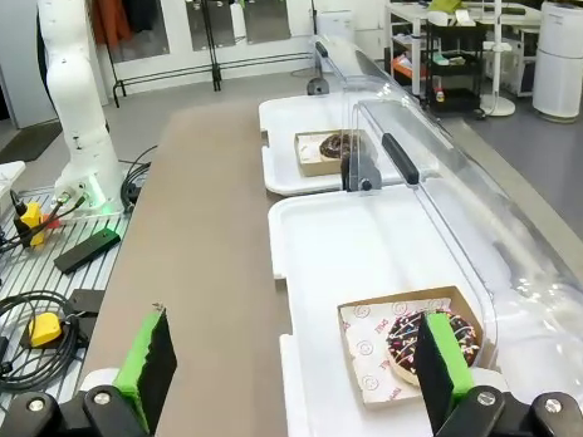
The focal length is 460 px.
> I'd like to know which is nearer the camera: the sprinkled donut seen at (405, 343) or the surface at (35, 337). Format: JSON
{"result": "sprinkled donut seen at (405, 343)"}
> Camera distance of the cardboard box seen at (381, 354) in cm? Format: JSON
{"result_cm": 46.1}
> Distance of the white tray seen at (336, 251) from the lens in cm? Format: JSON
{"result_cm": 61.8}
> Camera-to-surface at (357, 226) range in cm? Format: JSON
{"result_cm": 65.9}
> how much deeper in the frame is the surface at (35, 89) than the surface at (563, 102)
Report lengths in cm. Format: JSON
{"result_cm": 107.5}
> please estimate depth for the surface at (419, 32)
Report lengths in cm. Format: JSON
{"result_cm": 284.9}
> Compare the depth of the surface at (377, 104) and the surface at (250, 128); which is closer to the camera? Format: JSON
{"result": "surface at (377, 104)"}
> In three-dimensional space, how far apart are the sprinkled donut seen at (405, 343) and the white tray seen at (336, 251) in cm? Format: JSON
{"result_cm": 20.6}
